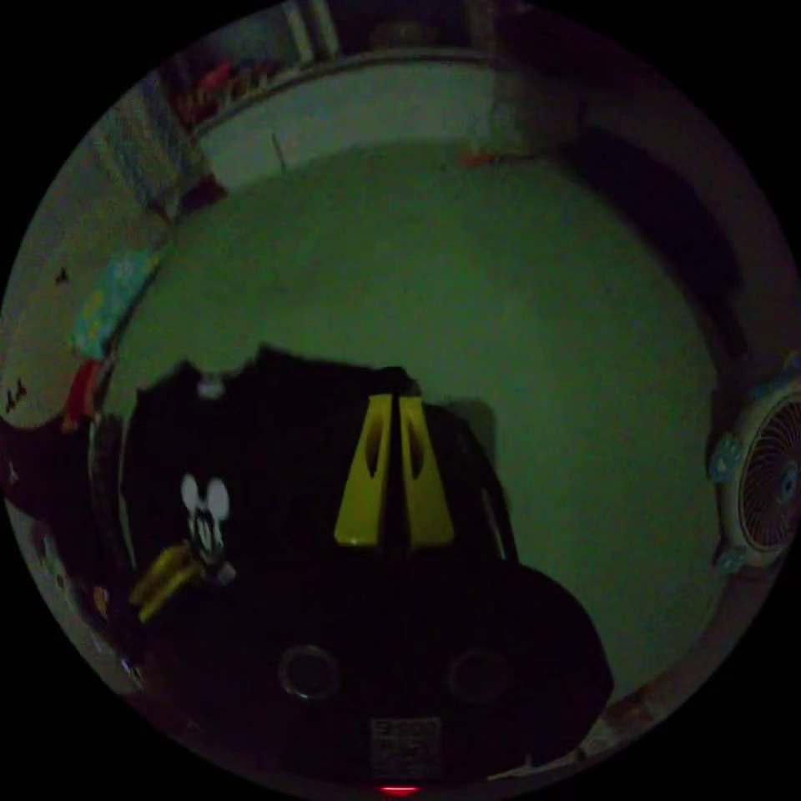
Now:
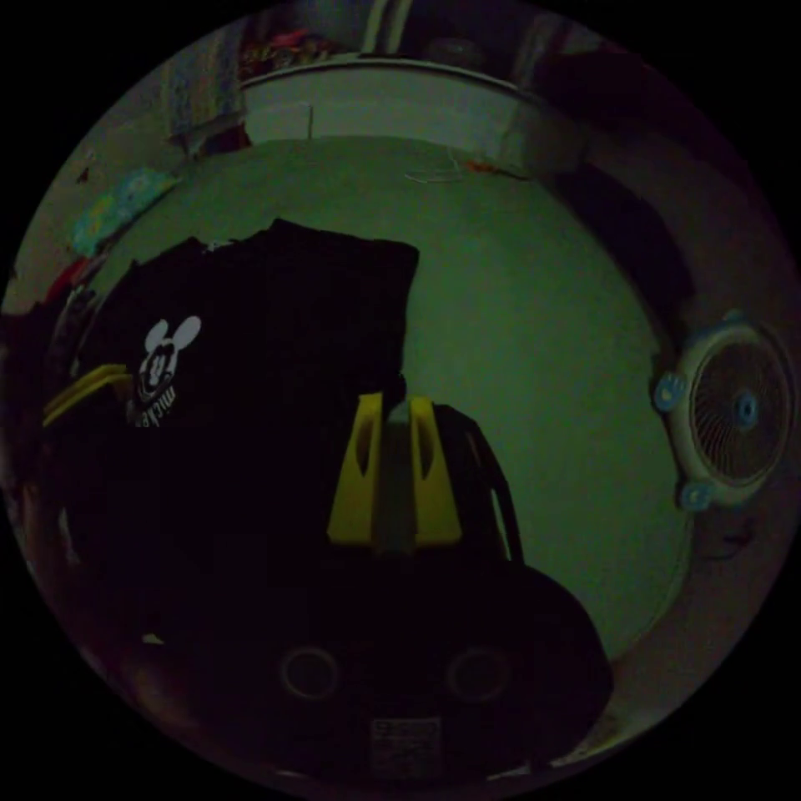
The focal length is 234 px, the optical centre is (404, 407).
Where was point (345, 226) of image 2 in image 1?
[339, 341]
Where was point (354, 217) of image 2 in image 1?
[348, 317]
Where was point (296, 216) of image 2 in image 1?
[281, 325]
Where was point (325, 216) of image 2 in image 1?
[314, 321]
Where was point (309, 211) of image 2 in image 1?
[294, 312]
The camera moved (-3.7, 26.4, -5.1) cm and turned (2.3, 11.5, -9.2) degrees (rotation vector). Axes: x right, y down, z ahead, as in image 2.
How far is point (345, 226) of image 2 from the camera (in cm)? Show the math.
In image 1: (339, 341)
Lens distortion: too large to triangulate
Depth by eye ≈ 40.2 cm
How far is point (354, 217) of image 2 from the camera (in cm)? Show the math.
In image 1: (348, 317)
Lens distortion: too large to triangulate
Depth by eye ≈ 42.1 cm
